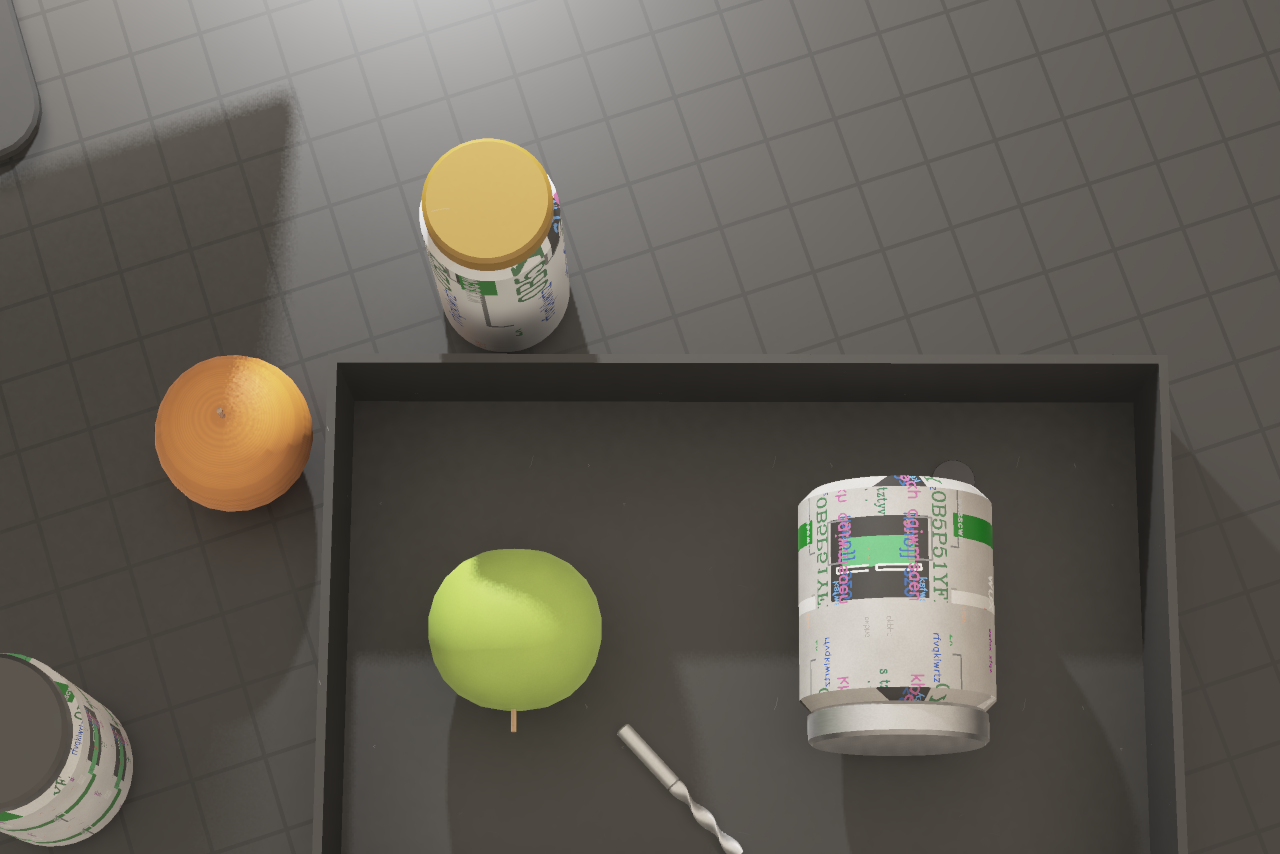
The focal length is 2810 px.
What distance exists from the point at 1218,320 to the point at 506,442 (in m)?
0.347

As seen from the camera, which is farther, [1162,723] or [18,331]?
[18,331]

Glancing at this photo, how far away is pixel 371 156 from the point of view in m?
1.377

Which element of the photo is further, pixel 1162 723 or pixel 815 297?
pixel 815 297

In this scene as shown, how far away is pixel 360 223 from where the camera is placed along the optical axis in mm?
1369

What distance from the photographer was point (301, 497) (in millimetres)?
1338

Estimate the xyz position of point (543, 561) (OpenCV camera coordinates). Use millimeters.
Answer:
(-43, 60, 1261)

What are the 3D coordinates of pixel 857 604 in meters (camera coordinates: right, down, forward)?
(0.095, 0.078, 1.235)

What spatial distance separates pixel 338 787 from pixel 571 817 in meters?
0.108

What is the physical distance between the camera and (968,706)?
1.236 meters

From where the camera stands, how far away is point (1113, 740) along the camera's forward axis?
130.3cm

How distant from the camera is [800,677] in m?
1.263

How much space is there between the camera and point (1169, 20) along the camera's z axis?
4.559 ft

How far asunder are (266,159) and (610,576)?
10.56 inches

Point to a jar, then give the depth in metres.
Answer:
(896, 616), 1.229 metres

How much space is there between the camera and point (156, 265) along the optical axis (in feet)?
4.480

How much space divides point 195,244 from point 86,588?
0.576 feet
